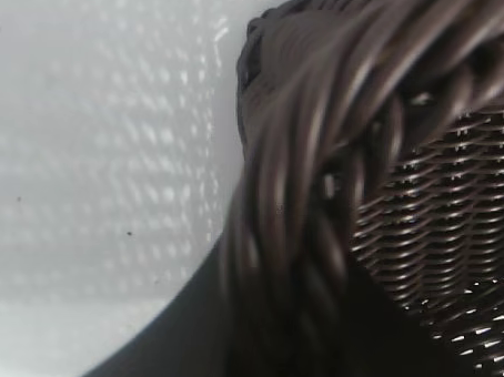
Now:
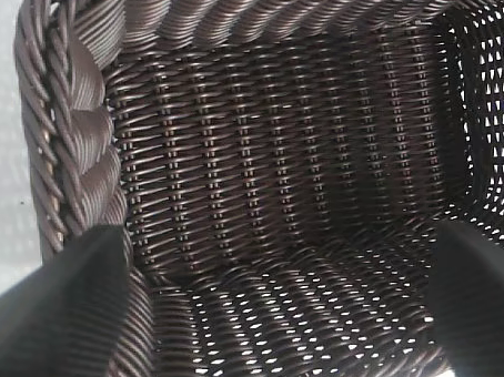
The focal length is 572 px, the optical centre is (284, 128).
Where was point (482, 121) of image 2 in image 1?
out of view
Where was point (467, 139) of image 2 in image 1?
out of view
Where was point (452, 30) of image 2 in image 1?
out of view
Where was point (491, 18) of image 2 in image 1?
out of view
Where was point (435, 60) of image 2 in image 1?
out of view
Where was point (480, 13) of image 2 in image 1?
out of view
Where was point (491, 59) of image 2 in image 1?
out of view
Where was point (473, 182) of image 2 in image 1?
out of view
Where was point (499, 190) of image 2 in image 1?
out of view
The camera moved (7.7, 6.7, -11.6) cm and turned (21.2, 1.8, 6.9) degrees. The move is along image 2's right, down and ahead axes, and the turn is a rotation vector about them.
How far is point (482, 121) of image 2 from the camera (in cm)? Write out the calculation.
In image 1: out of view, so can't triangulate
Depth by eye ≈ 36.6 cm
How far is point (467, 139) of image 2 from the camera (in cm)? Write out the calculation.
In image 1: out of view, so can't triangulate
Depth by eye ≈ 37.7 cm
